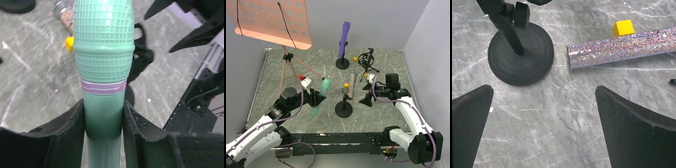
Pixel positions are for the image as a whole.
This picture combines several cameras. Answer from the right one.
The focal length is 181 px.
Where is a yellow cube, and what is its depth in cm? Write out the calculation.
Position in the image: (623, 27)
Endpoints: (612, 29), (632, 26)
Span in the image = √((632 - 612)² + (29 - 26)²) = 20 px
Physical span ≈ 3.2 cm
Distance = focal length · physical span / span in the image = 181 · 3.2 / 20 = 29.0 cm
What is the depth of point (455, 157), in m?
0.10
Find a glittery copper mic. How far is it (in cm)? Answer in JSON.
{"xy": [636, 47], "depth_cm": 27.3}
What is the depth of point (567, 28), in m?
0.33
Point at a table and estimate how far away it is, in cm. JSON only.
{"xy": [557, 134], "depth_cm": 28.6}
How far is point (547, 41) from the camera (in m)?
0.31
